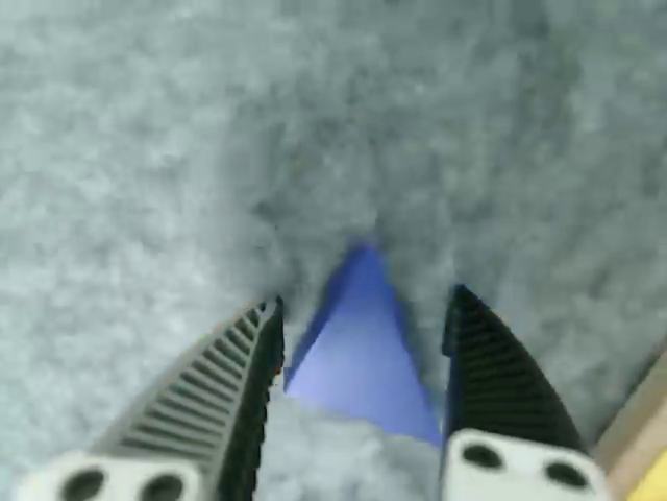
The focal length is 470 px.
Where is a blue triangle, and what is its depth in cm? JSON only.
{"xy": [352, 370], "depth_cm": 11.2}
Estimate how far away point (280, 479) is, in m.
0.14
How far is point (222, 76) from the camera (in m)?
0.09
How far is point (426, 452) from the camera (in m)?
0.13
